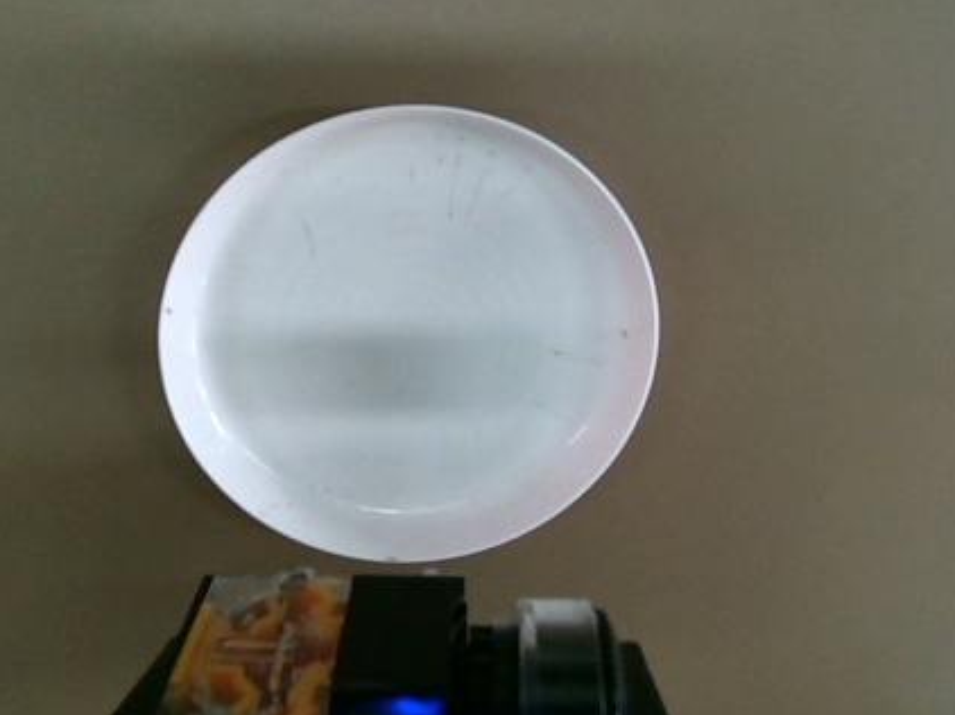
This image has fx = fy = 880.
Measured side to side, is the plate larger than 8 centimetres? Yes.
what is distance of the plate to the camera 33.7 centimetres.
